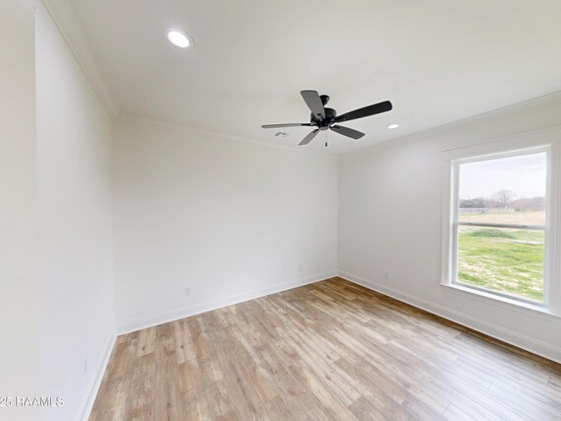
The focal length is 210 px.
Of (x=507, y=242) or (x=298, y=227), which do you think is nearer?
(x=507, y=242)

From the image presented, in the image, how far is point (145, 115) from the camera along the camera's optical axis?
8.43 ft

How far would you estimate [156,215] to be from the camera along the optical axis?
8.89 ft

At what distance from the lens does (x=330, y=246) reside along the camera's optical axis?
14.1ft

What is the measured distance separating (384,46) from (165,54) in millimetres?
1546

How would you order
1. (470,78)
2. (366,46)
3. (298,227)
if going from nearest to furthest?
(366,46) < (470,78) < (298,227)

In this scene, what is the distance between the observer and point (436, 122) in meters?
2.55

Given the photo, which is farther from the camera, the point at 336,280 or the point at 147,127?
the point at 336,280

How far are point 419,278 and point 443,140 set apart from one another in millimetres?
1976

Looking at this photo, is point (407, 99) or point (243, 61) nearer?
point (243, 61)

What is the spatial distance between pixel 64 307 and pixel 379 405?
2209 millimetres

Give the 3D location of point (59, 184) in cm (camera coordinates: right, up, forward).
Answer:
(-126, 15, 127)

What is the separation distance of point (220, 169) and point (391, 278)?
10.6 ft

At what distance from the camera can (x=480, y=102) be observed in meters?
2.00

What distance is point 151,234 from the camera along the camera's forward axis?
269 centimetres

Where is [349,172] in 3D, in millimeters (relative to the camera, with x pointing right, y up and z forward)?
(1407, 769, 4046)

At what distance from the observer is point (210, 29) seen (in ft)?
4.26

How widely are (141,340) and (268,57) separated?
307 centimetres

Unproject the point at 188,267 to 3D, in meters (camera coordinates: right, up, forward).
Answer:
(-1.24, -0.79, 2.91)

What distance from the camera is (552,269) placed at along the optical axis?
6.11 ft

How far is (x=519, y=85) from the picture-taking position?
67.3 inches

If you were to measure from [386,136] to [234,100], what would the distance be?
2352 mm

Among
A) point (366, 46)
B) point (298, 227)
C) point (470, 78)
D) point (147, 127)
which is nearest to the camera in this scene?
point (366, 46)
